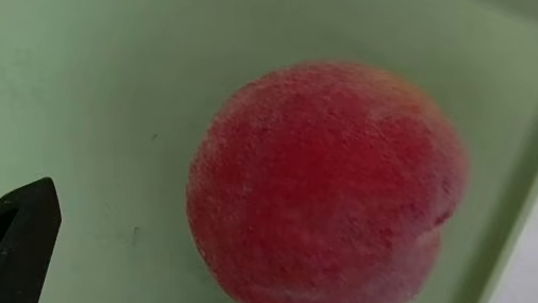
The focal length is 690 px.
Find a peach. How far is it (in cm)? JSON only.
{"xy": [329, 168], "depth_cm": 14.7}
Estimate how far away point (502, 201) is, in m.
0.215
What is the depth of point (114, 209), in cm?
22.8
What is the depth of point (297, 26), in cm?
22.0
